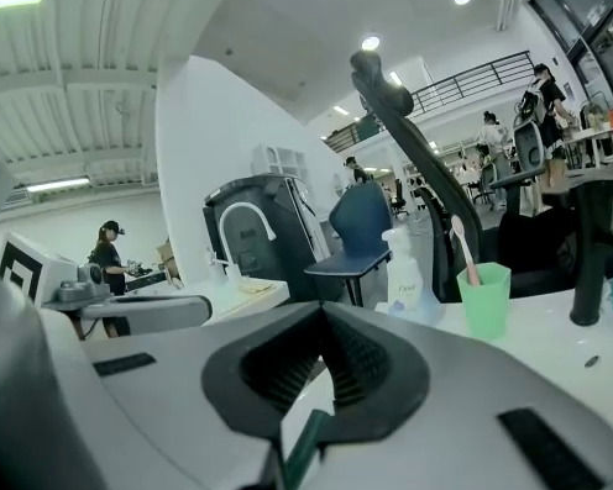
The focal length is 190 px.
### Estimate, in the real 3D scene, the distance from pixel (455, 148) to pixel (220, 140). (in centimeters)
552.1

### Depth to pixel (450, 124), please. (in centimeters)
346.3

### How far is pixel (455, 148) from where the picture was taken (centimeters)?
367.6

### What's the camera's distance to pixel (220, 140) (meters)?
2.085

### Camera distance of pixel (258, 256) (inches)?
42.3

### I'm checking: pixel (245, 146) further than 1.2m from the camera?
Yes.

